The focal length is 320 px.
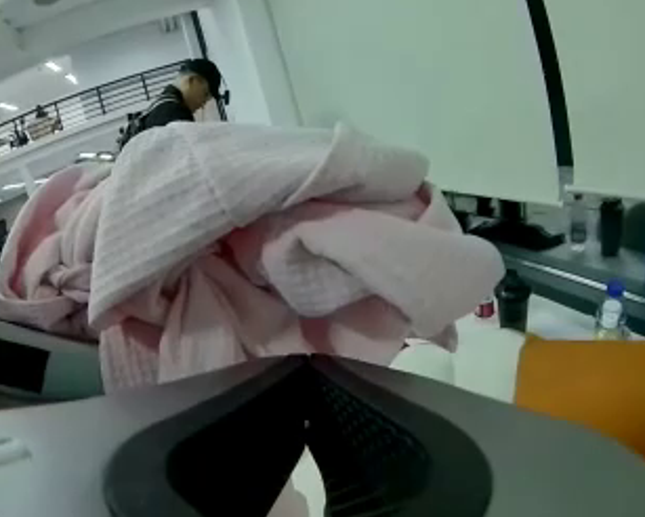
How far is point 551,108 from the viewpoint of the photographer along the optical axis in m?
0.575

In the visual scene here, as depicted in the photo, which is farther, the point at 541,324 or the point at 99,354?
the point at 541,324

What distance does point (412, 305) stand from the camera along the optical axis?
0.363ft

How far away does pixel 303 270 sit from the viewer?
110 mm

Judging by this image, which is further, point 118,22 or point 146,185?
point 118,22

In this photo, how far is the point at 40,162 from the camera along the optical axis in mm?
6159

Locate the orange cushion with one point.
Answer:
(629, 394)

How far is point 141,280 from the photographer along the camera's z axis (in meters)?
0.102

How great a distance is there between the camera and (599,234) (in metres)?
1.000

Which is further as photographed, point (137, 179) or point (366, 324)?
point (366, 324)

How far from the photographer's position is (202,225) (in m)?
0.100

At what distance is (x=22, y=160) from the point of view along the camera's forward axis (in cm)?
603.1

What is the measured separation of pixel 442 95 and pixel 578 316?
78.4 centimetres

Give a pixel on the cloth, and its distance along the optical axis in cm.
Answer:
[253, 238], 11.0 cm

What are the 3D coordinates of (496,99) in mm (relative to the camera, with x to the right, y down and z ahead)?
(453, -395, 695)

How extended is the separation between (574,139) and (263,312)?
0.778 meters

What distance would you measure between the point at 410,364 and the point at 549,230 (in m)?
0.939

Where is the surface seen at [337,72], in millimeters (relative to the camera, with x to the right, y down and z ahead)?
(75, -887, 1362)

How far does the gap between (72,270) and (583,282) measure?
3.877 ft
